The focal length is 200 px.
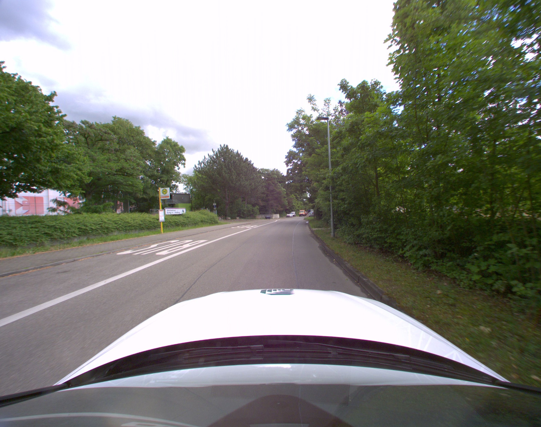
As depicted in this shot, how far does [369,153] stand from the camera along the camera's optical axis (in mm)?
5121

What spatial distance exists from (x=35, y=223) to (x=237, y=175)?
29.5 m

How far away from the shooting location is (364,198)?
24.0 ft

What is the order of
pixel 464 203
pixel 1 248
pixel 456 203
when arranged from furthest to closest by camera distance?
pixel 1 248 > pixel 456 203 > pixel 464 203

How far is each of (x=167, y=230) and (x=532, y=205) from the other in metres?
18.4

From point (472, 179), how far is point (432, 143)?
1007 millimetres

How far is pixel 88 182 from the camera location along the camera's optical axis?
1180 cm

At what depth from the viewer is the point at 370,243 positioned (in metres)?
6.91

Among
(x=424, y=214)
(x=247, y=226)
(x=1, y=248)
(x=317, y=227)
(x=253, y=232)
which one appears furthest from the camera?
(x=247, y=226)

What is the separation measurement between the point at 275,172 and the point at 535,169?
60.4 m

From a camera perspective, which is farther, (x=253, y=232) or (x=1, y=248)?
(x=253, y=232)

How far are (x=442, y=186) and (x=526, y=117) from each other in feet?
5.52

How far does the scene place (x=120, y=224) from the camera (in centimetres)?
1310

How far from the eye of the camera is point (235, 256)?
7067 mm

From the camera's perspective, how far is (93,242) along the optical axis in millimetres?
10373

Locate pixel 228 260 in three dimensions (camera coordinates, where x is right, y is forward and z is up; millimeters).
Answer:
(-1490, 6555, -1535)

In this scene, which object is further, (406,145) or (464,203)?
(406,145)

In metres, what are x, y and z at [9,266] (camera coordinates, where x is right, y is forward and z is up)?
(-7.45, 5.70, -1.50)

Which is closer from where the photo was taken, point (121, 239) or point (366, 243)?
point (366, 243)

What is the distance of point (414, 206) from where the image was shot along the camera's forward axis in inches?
201

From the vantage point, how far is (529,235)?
2.87m

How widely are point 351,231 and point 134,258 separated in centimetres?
816

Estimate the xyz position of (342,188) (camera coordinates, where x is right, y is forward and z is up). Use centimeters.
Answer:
(282, 834, 99)
